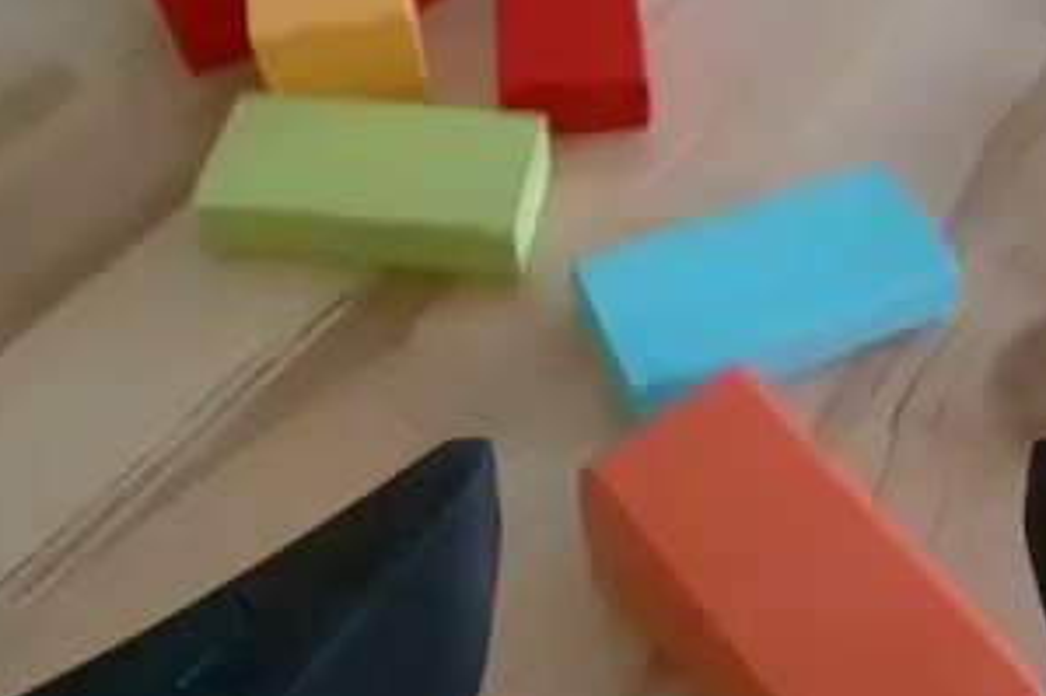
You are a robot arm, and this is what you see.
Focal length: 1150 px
<question>If a sheet were pulled sideways across the picture so it covered the orange block @ x=844, y=659 before the green block @ x=348, y=180, which side would it come from, left or right?</question>
<answer>Right</answer>
<question>Suppose a robot labels objects in order along a horizontal pass, and the green block @ x=348, y=180 gets an earlier label than the orange block @ x=844, y=659. Did it start at the right or left?</question>
<answer>Left</answer>
<question>Suppose one were moved onto the camera's line of sight to the other, both keeping their distances. Which of the orange block @ x=844, y=659 or the green block @ x=348, y=180 would be blocked?</question>
<answer>The green block</answer>
